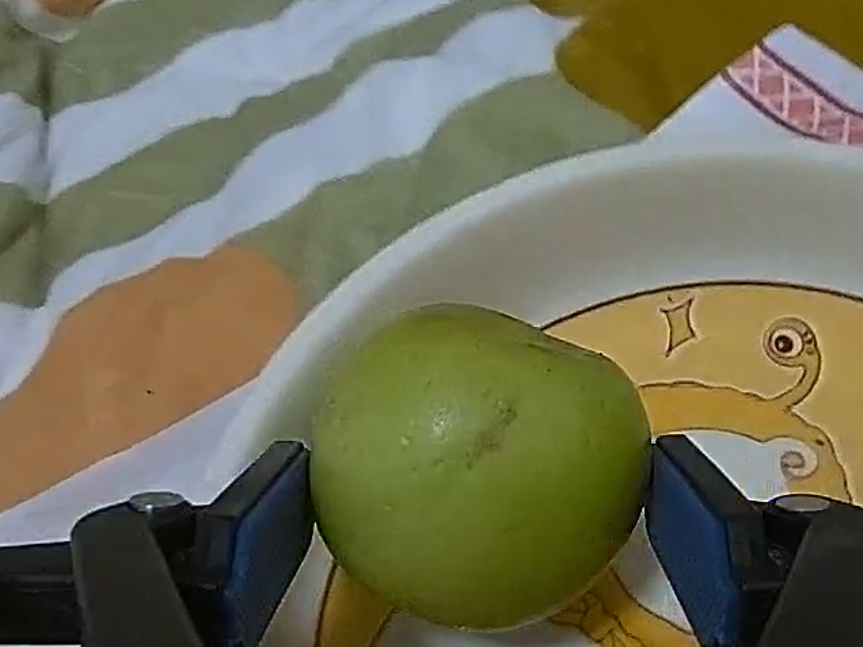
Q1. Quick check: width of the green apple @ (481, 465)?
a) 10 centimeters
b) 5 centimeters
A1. b) 5 centimeters

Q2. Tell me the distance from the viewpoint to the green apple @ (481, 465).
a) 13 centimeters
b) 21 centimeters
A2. a) 13 centimeters

